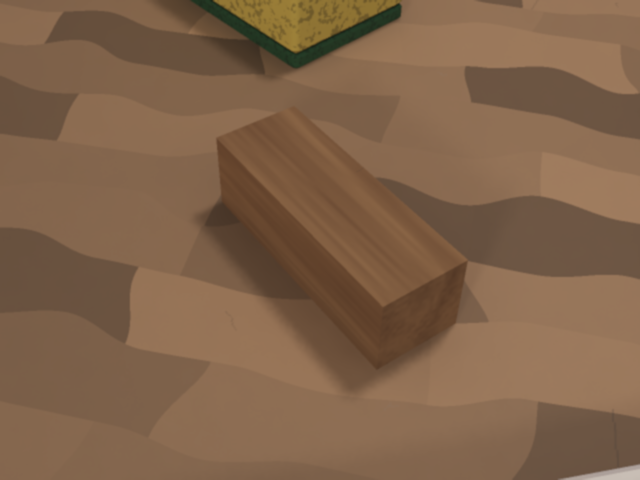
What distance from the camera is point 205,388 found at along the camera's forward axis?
219mm

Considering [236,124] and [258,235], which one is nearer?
[258,235]

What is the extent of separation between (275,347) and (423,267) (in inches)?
1.77

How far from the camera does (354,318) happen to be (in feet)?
0.730

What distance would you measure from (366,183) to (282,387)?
0.060 meters

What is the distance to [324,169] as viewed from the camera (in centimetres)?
24.1

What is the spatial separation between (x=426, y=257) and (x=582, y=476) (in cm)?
6.3

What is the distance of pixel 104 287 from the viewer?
0.243 meters

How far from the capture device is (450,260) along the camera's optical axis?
0.218m

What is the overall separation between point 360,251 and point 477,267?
0.047 meters

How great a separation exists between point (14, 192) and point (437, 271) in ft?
0.449

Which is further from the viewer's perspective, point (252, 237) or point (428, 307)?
point (252, 237)

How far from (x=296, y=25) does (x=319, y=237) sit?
0.367 ft

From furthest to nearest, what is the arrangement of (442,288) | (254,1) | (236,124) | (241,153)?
(254,1), (236,124), (241,153), (442,288)

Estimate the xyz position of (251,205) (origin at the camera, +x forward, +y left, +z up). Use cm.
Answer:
(24.9, 2.0, 1.0)

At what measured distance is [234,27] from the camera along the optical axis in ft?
1.098

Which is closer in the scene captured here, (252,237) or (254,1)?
(252,237)

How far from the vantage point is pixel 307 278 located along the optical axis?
0.237m

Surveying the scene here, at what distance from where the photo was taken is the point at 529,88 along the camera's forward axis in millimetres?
313

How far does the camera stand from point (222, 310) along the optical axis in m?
0.237

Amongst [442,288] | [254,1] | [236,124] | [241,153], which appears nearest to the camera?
[442,288]

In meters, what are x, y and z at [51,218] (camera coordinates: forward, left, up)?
(0.262, 0.081, 0.006)

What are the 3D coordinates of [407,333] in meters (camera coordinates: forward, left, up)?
(0.222, -0.022, -0.024)
